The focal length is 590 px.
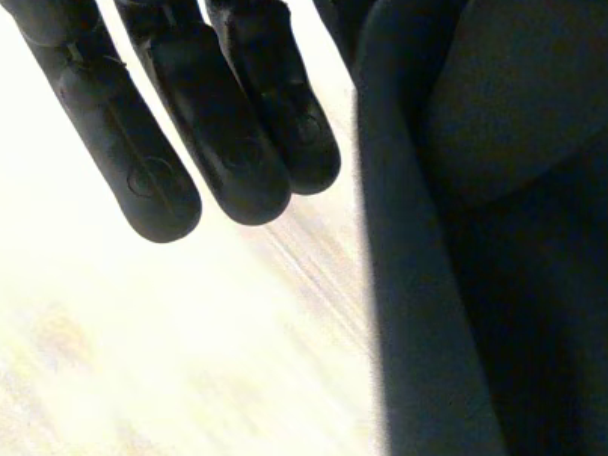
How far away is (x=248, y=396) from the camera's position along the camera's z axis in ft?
2.159

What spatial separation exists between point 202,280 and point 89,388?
0.540 ft

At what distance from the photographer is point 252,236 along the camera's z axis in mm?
693

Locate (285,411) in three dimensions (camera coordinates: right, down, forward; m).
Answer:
(-0.020, 0.205, 0.662)

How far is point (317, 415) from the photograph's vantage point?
0.666 m

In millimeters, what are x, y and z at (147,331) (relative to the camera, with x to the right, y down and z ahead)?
(-172, 114, 653)

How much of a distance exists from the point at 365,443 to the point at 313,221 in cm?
26.3

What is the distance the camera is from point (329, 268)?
0.701 m

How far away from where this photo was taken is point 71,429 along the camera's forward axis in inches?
24.51

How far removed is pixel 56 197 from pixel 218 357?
0.253 m

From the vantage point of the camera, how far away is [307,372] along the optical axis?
0.674 meters

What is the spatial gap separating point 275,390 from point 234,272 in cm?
14.0

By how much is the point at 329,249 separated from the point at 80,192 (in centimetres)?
29.0

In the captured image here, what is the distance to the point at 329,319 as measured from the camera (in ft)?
2.261

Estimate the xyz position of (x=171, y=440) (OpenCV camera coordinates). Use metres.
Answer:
(-0.142, 0.228, 0.637)

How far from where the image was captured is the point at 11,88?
0.680 metres

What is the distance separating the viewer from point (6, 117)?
0.673 m

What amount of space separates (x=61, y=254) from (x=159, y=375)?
0.170m
